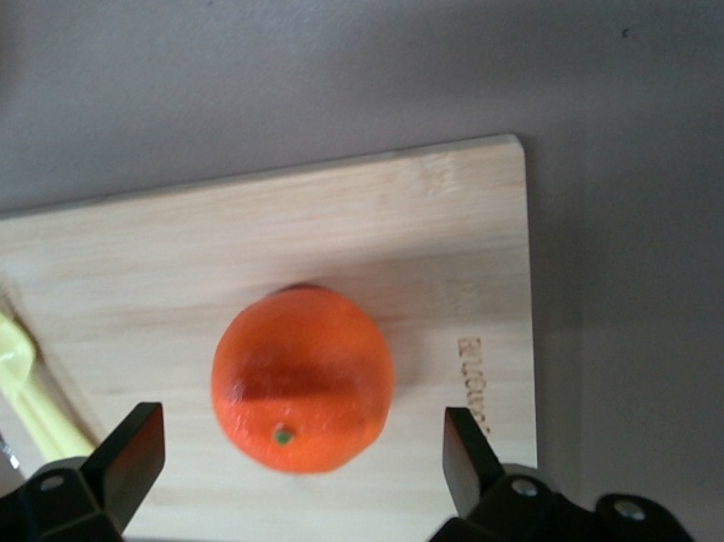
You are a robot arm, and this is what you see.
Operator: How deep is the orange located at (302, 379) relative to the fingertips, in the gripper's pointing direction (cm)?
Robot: Around 1.2 centimeters to go.
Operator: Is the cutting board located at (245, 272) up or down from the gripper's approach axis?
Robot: In the tool frame, the vertical direction toward the cutting board located at (245, 272) is up.
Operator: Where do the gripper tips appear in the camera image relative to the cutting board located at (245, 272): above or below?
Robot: In the camera image, the gripper tips are below the cutting board located at (245, 272).
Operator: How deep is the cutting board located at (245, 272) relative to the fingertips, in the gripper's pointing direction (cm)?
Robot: Around 5.8 centimeters to go.
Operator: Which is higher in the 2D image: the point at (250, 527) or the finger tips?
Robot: In the 2D image, the finger tips appear higher than the point at (250, 527).
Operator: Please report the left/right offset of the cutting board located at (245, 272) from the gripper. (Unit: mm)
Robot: 31 millimeters to the left to line up with the cutting board located at (245, 272).
